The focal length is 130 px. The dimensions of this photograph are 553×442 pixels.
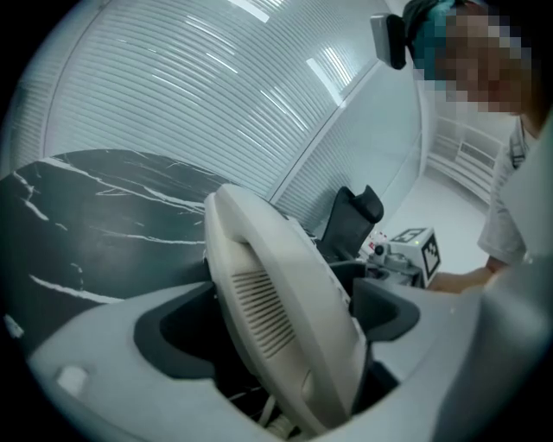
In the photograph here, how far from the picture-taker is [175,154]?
353 millimetres

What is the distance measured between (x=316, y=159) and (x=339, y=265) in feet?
1.879

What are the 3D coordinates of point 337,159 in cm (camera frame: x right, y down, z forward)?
(33.6, -34.5, 66.3)

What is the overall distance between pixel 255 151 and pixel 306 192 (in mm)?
359

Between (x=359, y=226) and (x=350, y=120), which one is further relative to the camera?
(x=359, y=226)

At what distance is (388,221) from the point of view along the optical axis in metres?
1.641

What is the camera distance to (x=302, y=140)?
1.731 ft

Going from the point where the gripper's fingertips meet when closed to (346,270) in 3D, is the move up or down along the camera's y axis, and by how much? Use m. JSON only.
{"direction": "down", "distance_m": 0.031}

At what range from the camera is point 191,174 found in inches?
11.33

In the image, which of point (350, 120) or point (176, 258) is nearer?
point (176, 258)

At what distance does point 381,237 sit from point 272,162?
1.289 meters

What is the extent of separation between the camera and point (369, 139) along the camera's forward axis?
26.12 inches

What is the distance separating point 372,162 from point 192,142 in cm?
111.0

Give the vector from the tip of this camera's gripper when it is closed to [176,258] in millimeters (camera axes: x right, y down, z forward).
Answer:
(-112, -13, 2)

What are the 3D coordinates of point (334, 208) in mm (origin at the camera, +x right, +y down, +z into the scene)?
(340, -69, 742)

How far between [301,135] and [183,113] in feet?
1.515

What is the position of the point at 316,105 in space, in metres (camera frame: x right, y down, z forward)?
(0.170, -0.503, 0.451)

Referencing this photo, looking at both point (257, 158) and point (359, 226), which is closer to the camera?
point (257, 158)

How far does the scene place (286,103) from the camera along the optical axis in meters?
0.408

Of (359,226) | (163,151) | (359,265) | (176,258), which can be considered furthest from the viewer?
(359,226)

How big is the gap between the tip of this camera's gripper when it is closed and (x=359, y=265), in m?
0.151

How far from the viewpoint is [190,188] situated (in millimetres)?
235

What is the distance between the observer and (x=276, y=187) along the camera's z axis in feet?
1.906

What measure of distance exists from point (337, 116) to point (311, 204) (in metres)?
0.494

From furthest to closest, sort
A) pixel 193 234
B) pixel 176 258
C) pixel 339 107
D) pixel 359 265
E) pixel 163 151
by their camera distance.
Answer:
pixel 339 107, pixel 163 151, pixel 359 265, pixel 193 234, pixel 176 258

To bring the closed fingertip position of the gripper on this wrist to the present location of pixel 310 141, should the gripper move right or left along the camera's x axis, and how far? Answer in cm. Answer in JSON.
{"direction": "right", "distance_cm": 13.9}

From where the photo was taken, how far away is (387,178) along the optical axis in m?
1.022
